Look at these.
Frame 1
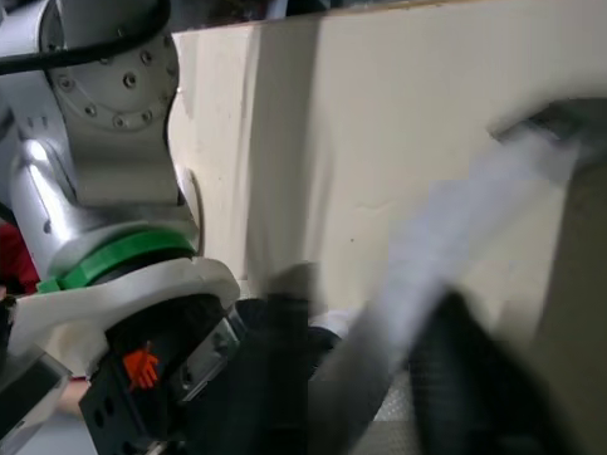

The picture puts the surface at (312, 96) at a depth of 198 millimetres.
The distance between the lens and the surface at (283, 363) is 68 millimetres.
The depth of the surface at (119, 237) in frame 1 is 177 millimetres.
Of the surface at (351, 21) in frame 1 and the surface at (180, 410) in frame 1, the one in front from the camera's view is the surface at (180, 410) in frame 1.
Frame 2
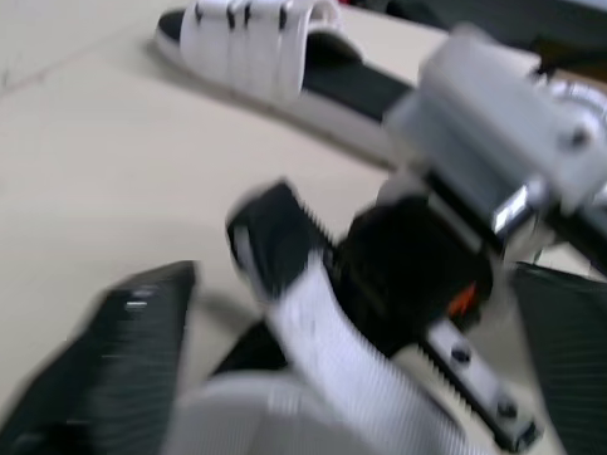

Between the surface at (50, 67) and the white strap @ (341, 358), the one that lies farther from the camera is the surface at (50, 67).
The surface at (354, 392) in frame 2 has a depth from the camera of 97 millimetres.
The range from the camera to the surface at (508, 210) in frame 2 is 111 millimetres.
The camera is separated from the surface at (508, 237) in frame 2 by 114 millimetres.
